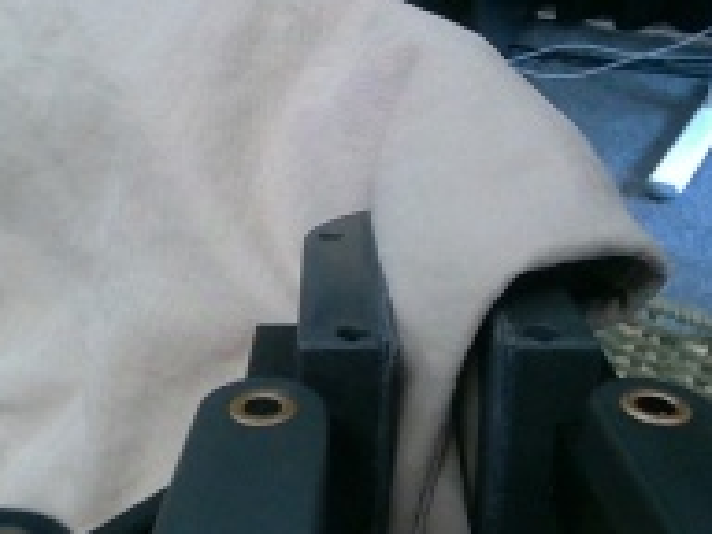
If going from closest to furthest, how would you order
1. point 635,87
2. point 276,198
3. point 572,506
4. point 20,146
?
1. point 572,506
2. point 276,198
3. point 20,146
4. point 635,87

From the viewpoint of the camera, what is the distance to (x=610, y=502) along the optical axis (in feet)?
0.223

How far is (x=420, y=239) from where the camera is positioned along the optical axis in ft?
0.312

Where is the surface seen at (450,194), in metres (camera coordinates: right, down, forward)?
(0.011, -0.009, 0.098)

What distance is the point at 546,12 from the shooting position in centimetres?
223.5

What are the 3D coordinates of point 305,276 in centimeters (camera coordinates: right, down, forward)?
(-0.6, 0.1, 9.1)

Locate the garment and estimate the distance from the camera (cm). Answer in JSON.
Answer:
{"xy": [105, 153], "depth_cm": 15.2}

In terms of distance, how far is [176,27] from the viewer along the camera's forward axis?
15.4 centimetres

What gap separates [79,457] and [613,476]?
0.100 m

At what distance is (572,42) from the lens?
2.129 metres

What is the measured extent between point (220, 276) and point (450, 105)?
4.4 cm

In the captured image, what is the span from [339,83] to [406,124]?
20mm

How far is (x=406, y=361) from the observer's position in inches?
3.49

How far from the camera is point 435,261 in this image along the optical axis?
9.2 centimetres

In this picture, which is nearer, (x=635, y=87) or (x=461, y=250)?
(x=461, y=250)

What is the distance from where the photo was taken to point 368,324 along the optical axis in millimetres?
82

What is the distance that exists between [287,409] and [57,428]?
0.092 metres

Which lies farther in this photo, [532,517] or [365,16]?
[365,16]
